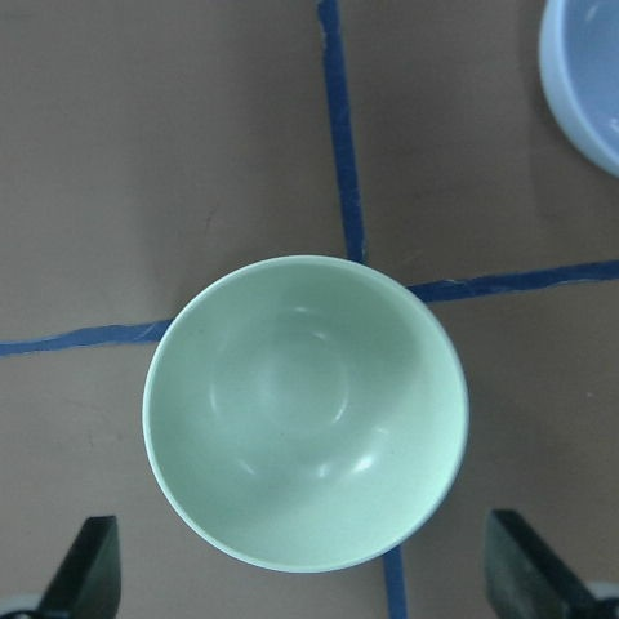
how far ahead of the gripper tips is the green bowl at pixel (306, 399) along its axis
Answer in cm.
13.7cm
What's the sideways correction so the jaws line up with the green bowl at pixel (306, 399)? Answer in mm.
14mm right
